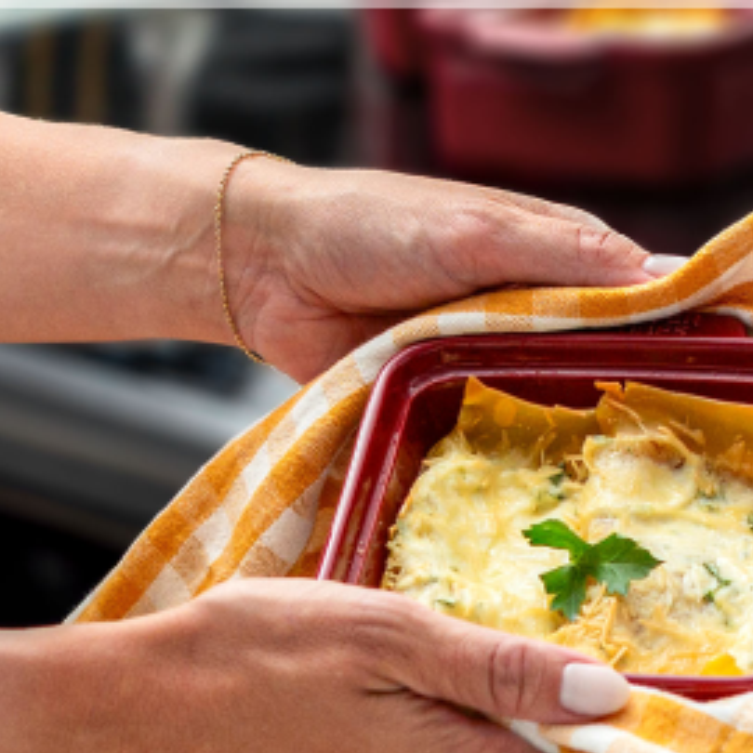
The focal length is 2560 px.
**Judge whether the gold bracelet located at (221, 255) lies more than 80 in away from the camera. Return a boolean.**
False

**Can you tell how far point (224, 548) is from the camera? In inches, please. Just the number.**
29.8

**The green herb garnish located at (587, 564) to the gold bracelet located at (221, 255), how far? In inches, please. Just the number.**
8.0

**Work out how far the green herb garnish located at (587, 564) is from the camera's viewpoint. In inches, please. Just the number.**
27.2

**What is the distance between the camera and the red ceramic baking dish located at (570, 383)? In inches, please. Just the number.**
29.4

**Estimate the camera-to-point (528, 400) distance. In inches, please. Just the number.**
29.7

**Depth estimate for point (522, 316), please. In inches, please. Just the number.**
29.5

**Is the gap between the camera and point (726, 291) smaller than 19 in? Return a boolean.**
False

